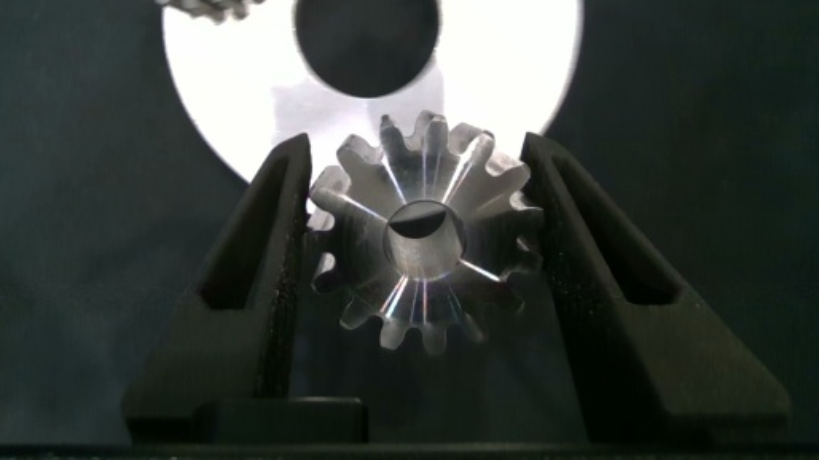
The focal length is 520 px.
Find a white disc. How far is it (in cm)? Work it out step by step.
Pixel: (493, 80)
Endpoints: (165, 39), (580, 9)
Size in pixels = sqrt((580 - 165)^2 + (39 - 9)^2) = 416 px
Actual size ≈ 14.1 cm
Distance from the camera = focal length * actual size / size in pixels = 520 * 14.1 / 416 = 17.6 cm
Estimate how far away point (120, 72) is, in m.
0.185
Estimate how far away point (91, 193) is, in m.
0.193
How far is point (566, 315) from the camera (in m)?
0.093
